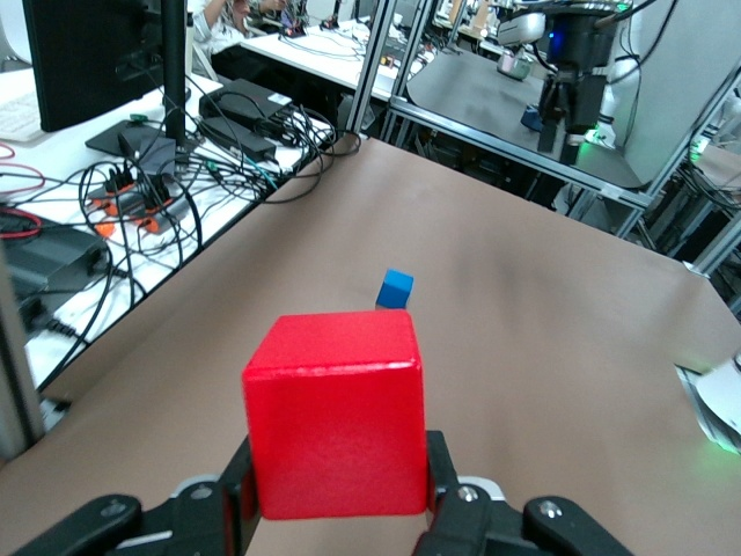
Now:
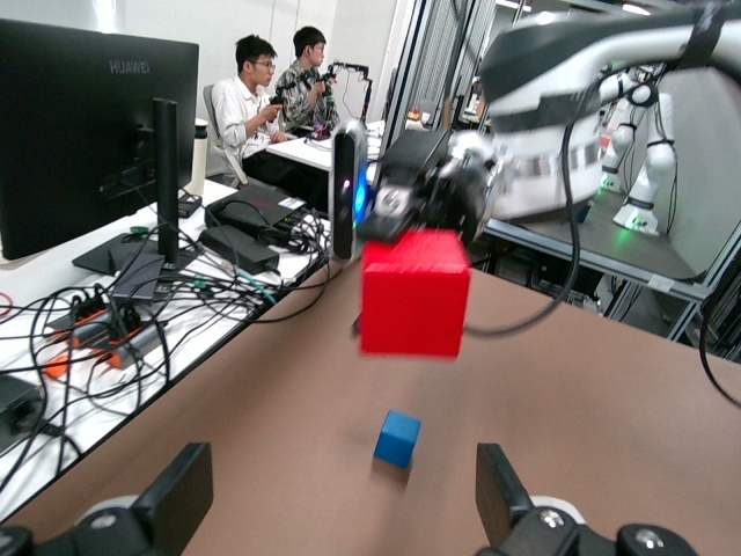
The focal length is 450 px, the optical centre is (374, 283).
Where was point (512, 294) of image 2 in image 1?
[482, 190]
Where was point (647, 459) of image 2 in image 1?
[585, 315]
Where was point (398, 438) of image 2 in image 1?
[397, 288]
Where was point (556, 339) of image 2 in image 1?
[519, 229]
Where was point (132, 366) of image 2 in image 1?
[170, 230]
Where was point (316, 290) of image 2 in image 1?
[312, 179]
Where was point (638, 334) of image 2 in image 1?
[588, 228]
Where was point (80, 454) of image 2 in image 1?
[145, 293]
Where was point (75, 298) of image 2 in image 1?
[110, 170]
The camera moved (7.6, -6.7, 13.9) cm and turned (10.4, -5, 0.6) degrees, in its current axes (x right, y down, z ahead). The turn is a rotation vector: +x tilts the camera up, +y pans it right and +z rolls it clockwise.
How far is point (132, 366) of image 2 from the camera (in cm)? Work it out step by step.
Same point in image 1: (170, 230)
Lens distortion: small
Without the rotation = (170, 230) rotated by (-10.4, 5, -0.6) degrees = (216, 314)
Parallax in x = 216 - 132 = 84 px
Pixels from centre = 216 - 374 = -158 px
Depth = (focal length * move right - pixels from centre * move ahead) / parallax = (450 * 7.6 - (-158) * 13.9) / 84 = (3420 - (-2196.2)) / 84 = 5616.2 / 84 = 66.9 cm
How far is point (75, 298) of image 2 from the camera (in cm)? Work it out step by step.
Same point in image 1: (110, 170)
Lens distortion: small
Without the rotation = (110, 170) rotated by (-10.4, 5, -0.6) degrees = (166, 259)
Parallax in x = 166 - 75 = 91 px
Pixels from centre = 166 - 374 = -208 px
Depth = (focal length * move right - pixels from centre * move ahead) / parallax = (450 * 7.6 - (-208) * 13.9) / 91 = (3420 - (-2891.2)) / 91 = 6311.2 / 91 = 69.4 cm
